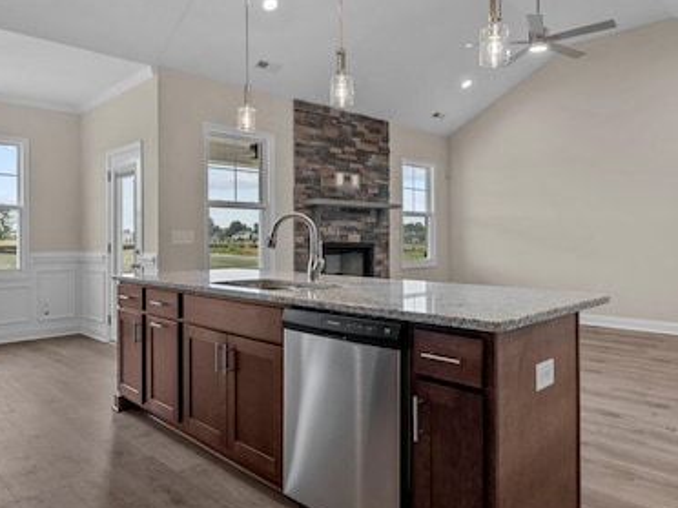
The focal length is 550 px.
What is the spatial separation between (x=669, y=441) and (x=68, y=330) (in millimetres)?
6155

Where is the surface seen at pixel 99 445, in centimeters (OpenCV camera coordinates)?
(-135, 108, 320)

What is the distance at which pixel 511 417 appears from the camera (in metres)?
1.74

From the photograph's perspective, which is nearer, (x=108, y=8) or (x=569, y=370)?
(x=569, y=370)

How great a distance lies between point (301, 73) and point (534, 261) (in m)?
3.88

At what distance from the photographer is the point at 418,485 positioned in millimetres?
1892

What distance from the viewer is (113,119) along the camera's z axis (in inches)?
231

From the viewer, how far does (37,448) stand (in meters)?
3.16

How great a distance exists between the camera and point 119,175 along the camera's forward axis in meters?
5.88

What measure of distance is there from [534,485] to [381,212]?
5587 millimetres

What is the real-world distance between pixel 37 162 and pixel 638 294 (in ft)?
23.2

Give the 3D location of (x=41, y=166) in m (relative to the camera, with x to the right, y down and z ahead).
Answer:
(-3.41, -1.01, 6.39)

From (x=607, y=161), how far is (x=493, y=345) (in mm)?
5674

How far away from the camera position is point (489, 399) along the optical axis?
66.2 inches

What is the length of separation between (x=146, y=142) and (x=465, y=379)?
444cm

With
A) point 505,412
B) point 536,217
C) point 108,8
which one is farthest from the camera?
point 536,217

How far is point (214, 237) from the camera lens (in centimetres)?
568

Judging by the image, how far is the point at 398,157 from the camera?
7493 millimetres

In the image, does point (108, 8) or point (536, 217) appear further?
point (536, 217)

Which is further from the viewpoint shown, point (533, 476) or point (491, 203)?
point (491, 203)

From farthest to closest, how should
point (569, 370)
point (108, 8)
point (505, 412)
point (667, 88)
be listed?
point (667, 88) → point (108, 8) → point (569, 370) → point (505, 412)

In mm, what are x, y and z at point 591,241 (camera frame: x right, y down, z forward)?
(3111, -161, 6620)

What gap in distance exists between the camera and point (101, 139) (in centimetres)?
615
